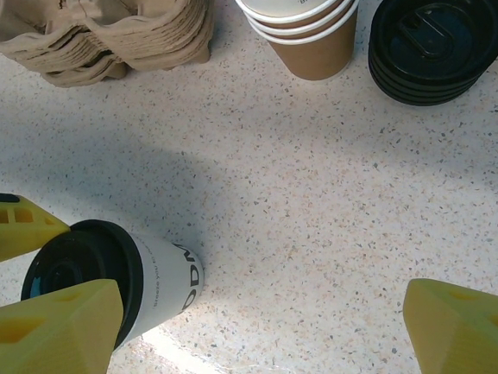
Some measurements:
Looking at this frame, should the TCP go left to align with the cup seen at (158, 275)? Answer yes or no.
Yes.

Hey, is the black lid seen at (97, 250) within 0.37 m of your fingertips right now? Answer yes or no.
Yes.

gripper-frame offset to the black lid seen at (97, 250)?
Left by 0.10 m, down by 0.06 m and forward by 0.09 m.

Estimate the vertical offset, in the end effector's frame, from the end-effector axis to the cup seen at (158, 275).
Down by 0.10 m.

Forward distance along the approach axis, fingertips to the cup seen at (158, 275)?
Around 0.11 m.

